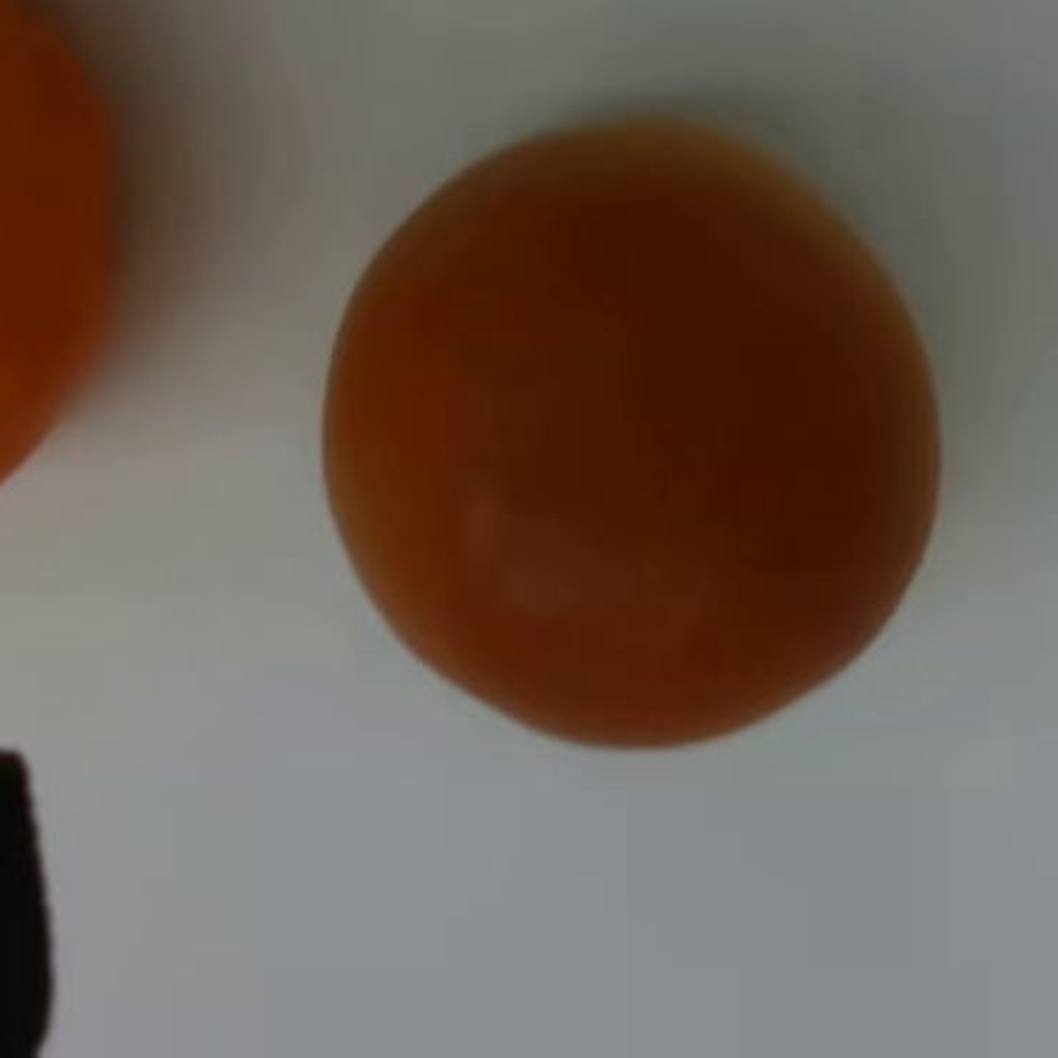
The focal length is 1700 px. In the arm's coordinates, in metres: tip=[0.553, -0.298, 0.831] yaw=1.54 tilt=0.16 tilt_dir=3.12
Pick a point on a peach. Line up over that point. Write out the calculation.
Peach: at (636, 429)
Spot straight below the gripper: (672, 612)
Gap right in the picture ≈ -0.004 m
Gap up in the picture ≈ 0.017 m
Picture right, in the arm's axes = (cos(yaw), sin(yaw)) = (cos(1.54), sin(1.54)) = (0.031, 1.000)
Picture up, in the arm's axes = (-sin(yaw), cos(yaw)) = (-1.000, 0.031)
Move = gap right × picture right + gap up × picture up = -0.004 × (0.031, 1.000) + 0.017 × (-1.000, 0.031) = (-0.017, -0.003) m
New position = tip + move = (0.553, -0.298) + (-0.017, -0.003) = (0.536, -0.301) m
Distance to move = √((-0.017)² + (-0.003)²) = 0.017 m
Lined up already (within 0.02 m)? 0.017 < 0.02, so yes
